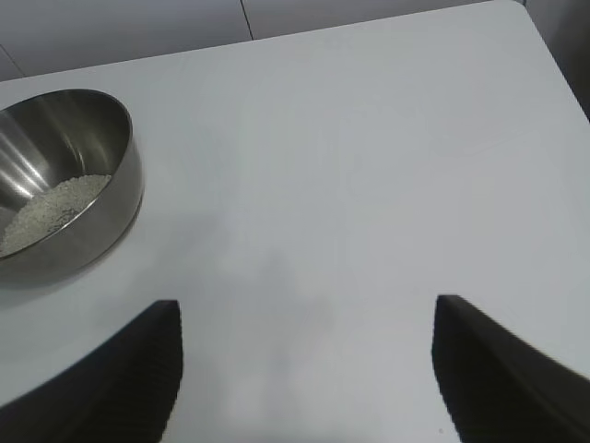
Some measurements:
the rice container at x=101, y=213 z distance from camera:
37.9 cm.
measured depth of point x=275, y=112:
51.5 cm.
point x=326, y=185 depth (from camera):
43.5 cm.
